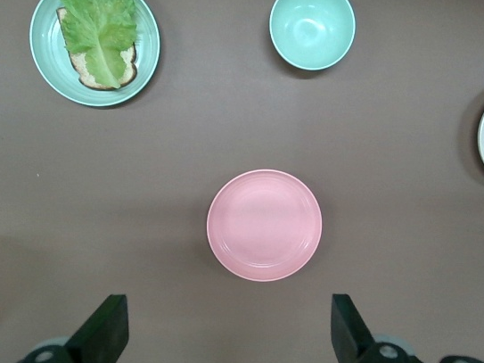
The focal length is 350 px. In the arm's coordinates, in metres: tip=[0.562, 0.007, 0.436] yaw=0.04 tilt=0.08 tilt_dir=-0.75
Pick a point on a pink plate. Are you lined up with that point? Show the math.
Pink plate: at (264, 216)
Where the gripper would land: (232, 170)
Error right in the image ≈ 0.054 m
Error up in the image ≈ -0.082 m
Image right, in the arm's axes = (cos(yaw), sin(yaw)) = (cos(0.04), sin(0.04)) = (0.999, 0.040)
Image up, in the arm's axes = (-sin(yaw), cos(yaw)) = (-0.040, 0.999)
Move = error right × image right + error up × image up = 0.054 × (0.999, 0.040) + (-0.082) × (-0.040, 0.999) = (0.057, -0.080) m
Target = tip + move = (0.562, 0.007) + (0.057, -0.080) = (0.619, -0.073) m
Length of the move = √(0.057² + (-0.080)²) = 0.098 m
Lined up (within 0.02 m)? 0.098 ≥ 0.02, so no
